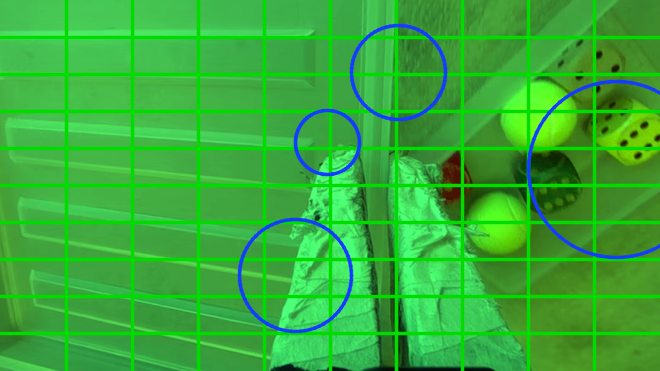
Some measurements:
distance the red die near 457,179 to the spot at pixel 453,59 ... 115 millimeters
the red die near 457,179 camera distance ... 407 millimeters
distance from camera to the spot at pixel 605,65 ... 356 millimeters
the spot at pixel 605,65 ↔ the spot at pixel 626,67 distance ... 58 millimeters
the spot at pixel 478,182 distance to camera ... 466 millimeters
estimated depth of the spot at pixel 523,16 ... 387 millimeters
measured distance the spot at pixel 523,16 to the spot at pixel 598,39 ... 67 millimeters
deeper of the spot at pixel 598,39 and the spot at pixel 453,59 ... the spot at pixel 453,59
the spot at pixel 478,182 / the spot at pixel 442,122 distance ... 82 millimeters
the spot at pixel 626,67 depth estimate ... 393 millimeters
